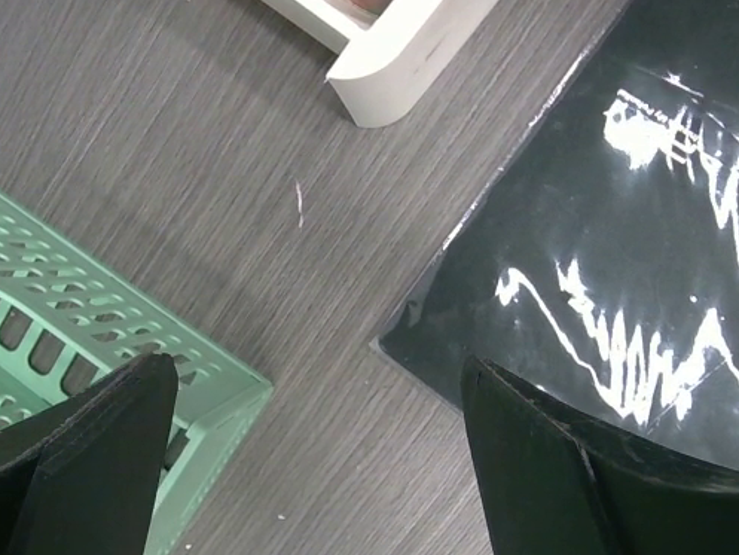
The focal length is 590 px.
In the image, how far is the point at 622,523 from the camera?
0.238 feet

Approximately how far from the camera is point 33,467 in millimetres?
74

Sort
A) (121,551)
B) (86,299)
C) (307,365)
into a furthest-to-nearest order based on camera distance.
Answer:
(307,365), (86,299), (121,551)

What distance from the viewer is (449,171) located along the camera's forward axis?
0.28 meters

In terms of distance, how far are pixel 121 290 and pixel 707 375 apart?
278 millimetres

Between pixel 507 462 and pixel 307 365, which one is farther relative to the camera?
pixel 307 365

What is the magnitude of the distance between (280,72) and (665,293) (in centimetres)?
20.8

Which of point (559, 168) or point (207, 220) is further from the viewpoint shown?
point (207, 220)

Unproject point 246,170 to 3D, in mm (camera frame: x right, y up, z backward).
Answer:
(-63, 54, -294)

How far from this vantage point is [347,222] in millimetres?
288

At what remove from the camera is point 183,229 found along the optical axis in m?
0.30

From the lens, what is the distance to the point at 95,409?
0.10 metres

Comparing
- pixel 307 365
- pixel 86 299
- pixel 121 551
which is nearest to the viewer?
pixel 121 551

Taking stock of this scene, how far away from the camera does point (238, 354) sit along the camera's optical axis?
0.29 m

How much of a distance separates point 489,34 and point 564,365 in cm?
15.6

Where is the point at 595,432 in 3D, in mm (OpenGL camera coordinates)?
(36, -25, -95)

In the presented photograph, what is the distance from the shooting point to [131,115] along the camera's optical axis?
301 mm

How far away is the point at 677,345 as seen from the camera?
0.26 meters

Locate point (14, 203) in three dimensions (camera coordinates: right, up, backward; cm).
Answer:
(-19.4, 4.1, -30.7)

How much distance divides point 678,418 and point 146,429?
0.24 m

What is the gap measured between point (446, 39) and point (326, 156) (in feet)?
0.25

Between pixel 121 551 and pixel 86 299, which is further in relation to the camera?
pixel 86 299

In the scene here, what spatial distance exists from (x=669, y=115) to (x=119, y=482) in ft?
0.86
